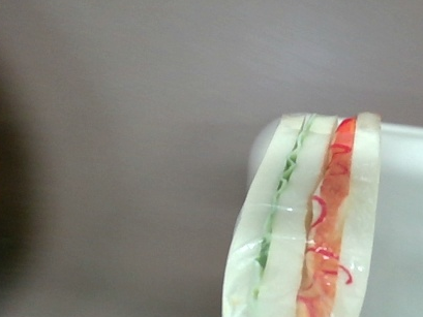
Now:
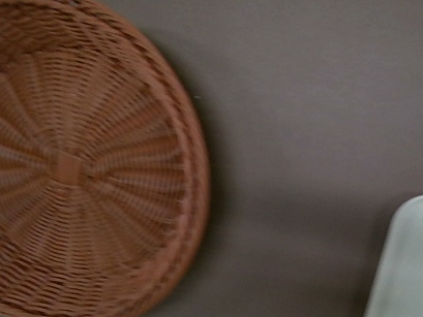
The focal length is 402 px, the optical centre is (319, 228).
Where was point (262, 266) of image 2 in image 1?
[108, 254]
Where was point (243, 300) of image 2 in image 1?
[95, 303]
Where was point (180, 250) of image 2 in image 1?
out of view
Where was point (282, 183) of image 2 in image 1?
[108, 134]
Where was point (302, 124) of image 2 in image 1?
[115, 44]
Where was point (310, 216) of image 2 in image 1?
[156, 176]
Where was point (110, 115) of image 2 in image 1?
out of view
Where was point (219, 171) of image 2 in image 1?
[17, 130]
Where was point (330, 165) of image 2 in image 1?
[167, 100]
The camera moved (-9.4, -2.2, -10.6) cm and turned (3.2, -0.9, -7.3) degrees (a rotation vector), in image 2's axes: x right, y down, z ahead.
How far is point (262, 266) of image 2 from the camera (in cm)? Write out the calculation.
Match in image 1: (108, 254)
Lens distortion: small
Corrected for the turn = (108, 254) rotated by (-3.2, 0.9, 7.3) degrees = (112, 250)
Parallax in x = 112 - 262 = -150 px
Pixels from centre = 112 - 319 = -207 px
Depth = (focal length × move right - pixels from centre × move ahead) / parallax = (402 × (-9.4) - (-207) × (-10.6)) / (-150) = (-3778.8 - 2194.2) / (-150) = -5973 / (-150) = 39.8 cm
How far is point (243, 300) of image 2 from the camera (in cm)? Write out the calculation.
Match in image 1: (95, 303)
Lens distortion: small
Corrected for the turn = (95, 303) rotated by (-3.2, 0.9, 7.3) degrees = (92, 297)
Parallax in x = 92 - 243 = -151 px
Pixels from centre = 92 - 319 = -227 px
Depth = (focal length × move right - pixels from centre × move ahead) / parallax = (402 × (-9.4) - (-227) × (-10.6)) / (-151) = (-3778.8 - 2406.2) / (-151) = -6185 / (-151) = 41.0 cm
